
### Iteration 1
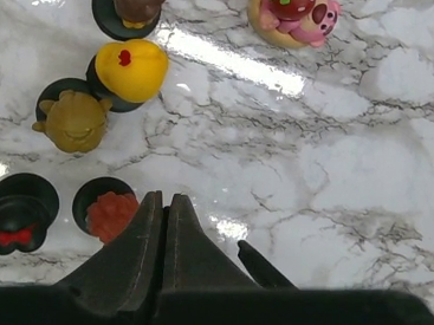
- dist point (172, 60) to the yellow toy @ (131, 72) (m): 0.07

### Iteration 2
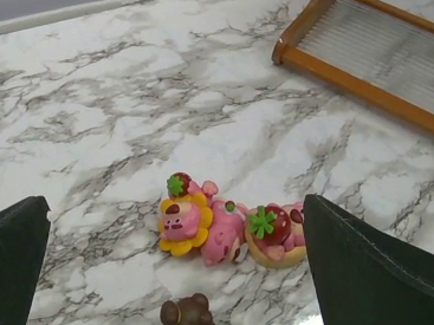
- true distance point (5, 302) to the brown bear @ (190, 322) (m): 0.22
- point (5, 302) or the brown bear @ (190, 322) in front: point (5, 302)
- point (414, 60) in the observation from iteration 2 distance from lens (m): 0.59
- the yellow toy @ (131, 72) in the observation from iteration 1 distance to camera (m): 0.26
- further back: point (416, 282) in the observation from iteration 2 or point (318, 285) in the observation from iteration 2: point (318, 285) in the observation from iteration 2
